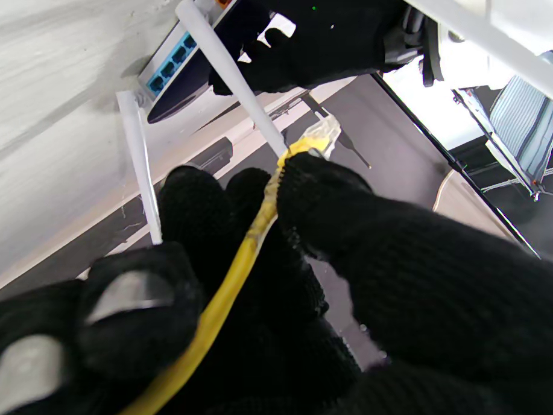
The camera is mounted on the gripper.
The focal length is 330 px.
Q1. Calculate the distance from the blue ports at (171, 64) to the surface at (19, 73). Use cm.
A1. 11.3 cm

Q2. Calculate the distance from the surface at (411, 36) to the surface at (4, 150). Use cm.
A2. 26.0 cm

Q3. Calculate the distance from the surface at (480, 74) to the surface at (112, 246). Use cm.
A3. 52.1 cm

Q4. Calculate the distance from the surface at (196, 111) to the surface at (315, 41). Use cm.
A4. 32.4 cm

